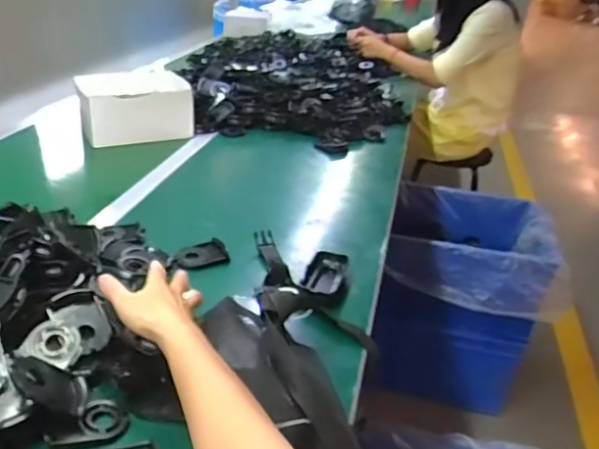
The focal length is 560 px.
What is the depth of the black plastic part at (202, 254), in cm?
86.0
